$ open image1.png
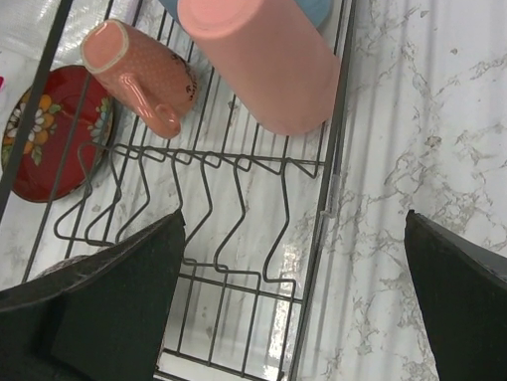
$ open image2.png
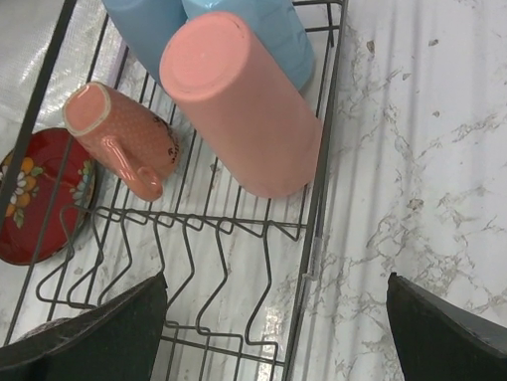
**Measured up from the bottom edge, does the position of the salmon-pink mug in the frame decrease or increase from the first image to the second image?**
decrease

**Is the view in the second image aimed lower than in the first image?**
no

